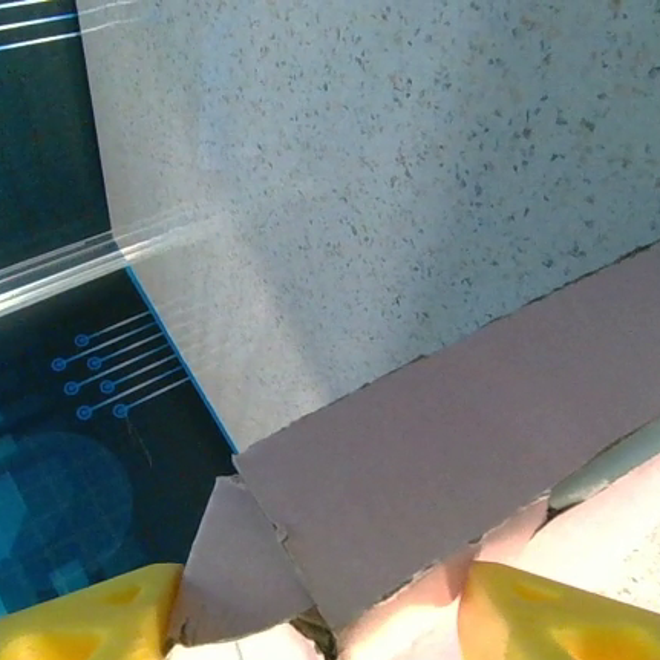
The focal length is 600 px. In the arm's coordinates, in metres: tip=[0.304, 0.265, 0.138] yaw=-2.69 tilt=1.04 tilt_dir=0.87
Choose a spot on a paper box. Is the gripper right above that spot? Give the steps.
Paper box: pixel (333, 552)
Spot straight below the gripper: (325, 596)
Error right in the image ≈ 0.000 m
Error up in the image ≈ 0.013 m
Image right, in the arm's axes = (cos(yaw), sin(yaw)) = (cos(-2.69), sin(-2.69)) = (-0.900, -0.436)
Image up, in the arm's axes = (-sin(yaw), cos(yaw)) = (0.436, -0.900)
Move = error right × image right + error up × image up = 0.000 × (-0.900, -0.436) + 0.013 × (0.436, -0.900) = (0.006, -0.012) m
Goal = tip + move = (0.304, 0.265) + (0.006, -0.012) = (0.310, 0.253) m
Distance to move = √(0.006² + (-0.012)²) = 0.013 m
Lined up (within 0.02 m)? 0.013 < 0.02, so yes
